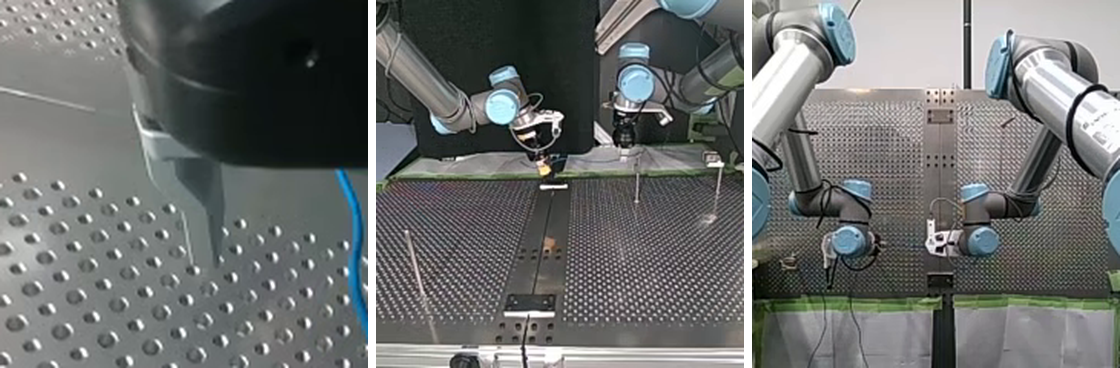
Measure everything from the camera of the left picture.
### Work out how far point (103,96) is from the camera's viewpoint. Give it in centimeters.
44.0 centimeters

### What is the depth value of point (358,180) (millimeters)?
413 millimeters

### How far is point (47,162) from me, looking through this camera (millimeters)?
390 millimeters

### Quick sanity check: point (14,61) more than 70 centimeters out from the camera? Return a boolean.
false

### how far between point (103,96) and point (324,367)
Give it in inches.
8.9 inches

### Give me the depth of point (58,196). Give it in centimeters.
37.2 centimeters

